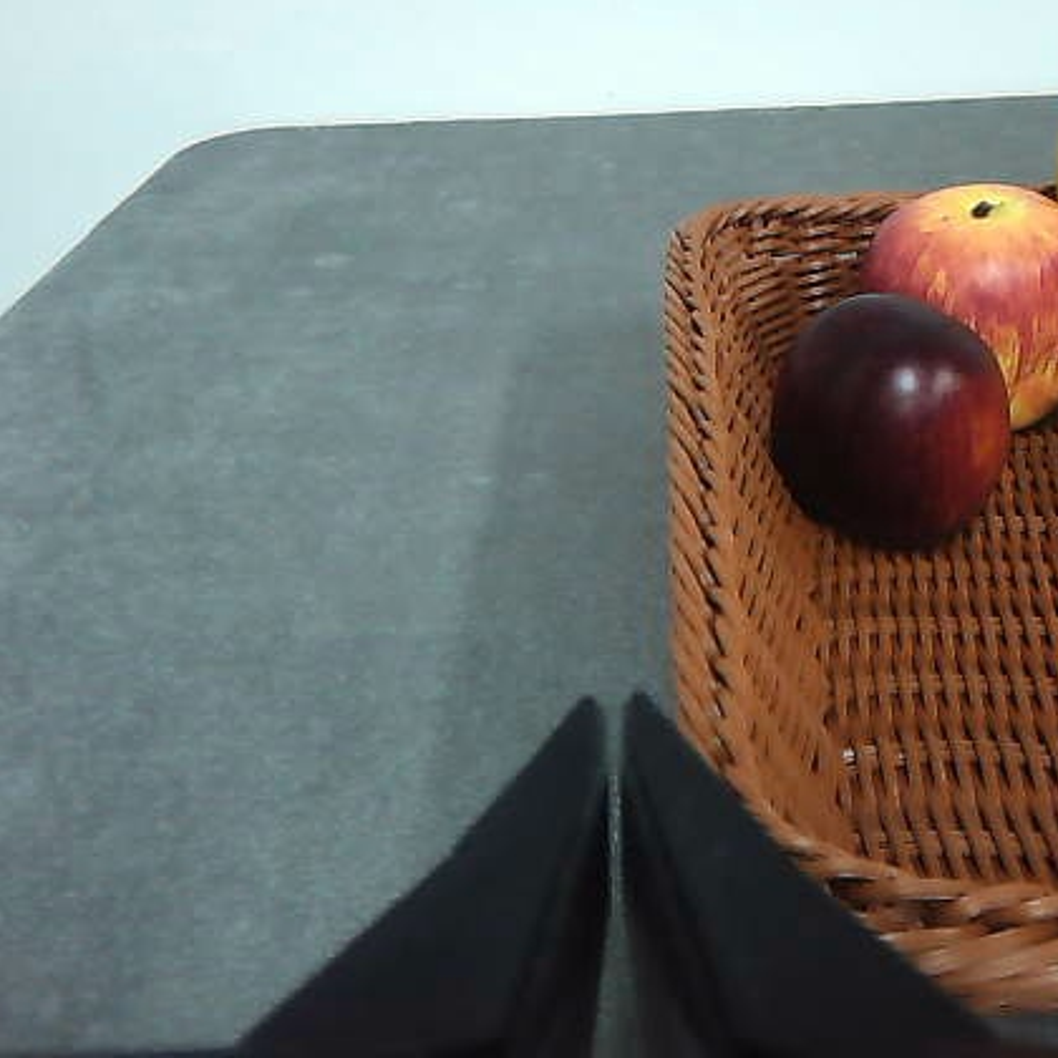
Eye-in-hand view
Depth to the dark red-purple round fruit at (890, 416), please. 28.9 centimetres
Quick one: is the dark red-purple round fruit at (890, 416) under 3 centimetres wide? no
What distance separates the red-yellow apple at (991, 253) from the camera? 32.7 centimetres
